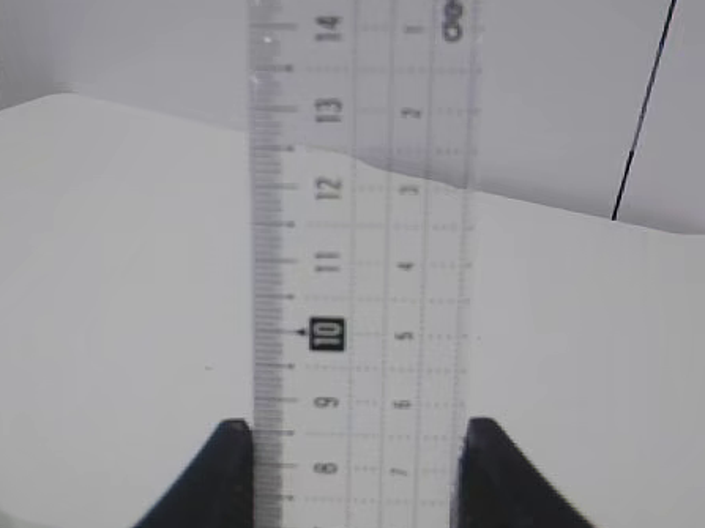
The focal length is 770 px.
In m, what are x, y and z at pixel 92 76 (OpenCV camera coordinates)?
(-0.329, -0.238, 0.994)

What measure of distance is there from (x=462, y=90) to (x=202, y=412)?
1.294 ft

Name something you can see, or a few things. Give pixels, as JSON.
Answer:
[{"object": "clear ruler", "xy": [360, 246]}]

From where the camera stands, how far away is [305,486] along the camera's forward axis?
0.376 feet

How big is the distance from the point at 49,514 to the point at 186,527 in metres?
0.345

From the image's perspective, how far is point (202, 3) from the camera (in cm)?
87.7

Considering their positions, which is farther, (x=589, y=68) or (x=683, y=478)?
(x=589, y=68)

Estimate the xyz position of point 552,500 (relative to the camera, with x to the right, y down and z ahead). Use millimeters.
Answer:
(24, 28, 91)

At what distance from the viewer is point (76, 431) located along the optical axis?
0.446 m

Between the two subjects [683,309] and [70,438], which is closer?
[70,438]

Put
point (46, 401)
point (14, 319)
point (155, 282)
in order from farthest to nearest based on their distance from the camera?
point (155, 282), point (14, 319), point (46, 401)

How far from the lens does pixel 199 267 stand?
2.063 ft

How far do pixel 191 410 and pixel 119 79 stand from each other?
0.631m

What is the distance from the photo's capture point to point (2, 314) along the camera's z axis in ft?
1.800

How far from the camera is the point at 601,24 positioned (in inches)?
28.24

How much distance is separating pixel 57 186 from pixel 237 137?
9.23 inches

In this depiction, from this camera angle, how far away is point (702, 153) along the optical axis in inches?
28.89

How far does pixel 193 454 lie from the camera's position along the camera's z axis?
43.5cm
